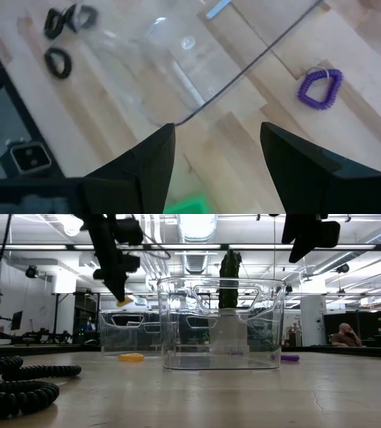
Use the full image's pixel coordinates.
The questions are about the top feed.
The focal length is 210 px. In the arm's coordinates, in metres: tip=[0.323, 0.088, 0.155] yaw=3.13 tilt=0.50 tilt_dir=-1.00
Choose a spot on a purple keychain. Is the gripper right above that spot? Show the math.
Purple keychain: at (321, 87)
Going straight down, the gripper lands at: (247, 121)
Gap right in the image ≈ 0.088 m
Gap up in the image ≈ 0.041 m
Image right, in the arm's axes = (cos(yaw), sin(yaw)) = (cos(3.13), sin(3.13)) = (-1.000, 0.012)
Image up, in the arm's axes = (-sin(yaw), cos(yaw)) = (-0.012, -1.000)
Move = gap right × image right + gap up × image up = 0.088 × (-1.000, 0.012) + 0.041 × (-0.012, -1.000) = (-0.088, -0.040) m
Target = tip + move = (0.323, 0.088) + (-0.088, -0.040) = (0.235, 0.048) m
Length of the move = √((-0.088)² + (-0.040)²) = 0.097 m
Lined up (within 0.02 m)? 0.097 ≥ 0.02, so no
